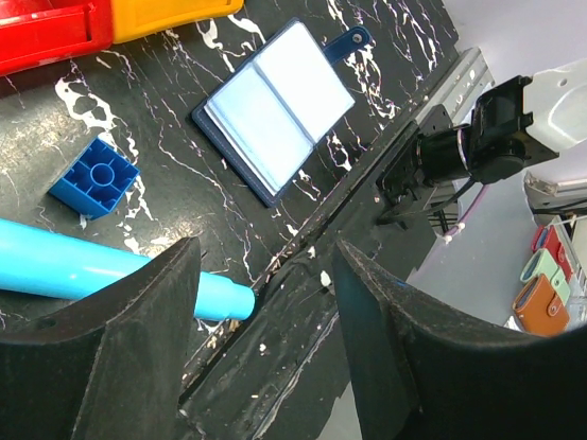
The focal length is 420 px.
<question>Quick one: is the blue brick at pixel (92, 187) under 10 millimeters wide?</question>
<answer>No.</answer>
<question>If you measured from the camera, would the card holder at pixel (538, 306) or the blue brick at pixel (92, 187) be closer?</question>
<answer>The blue brick.</answer>
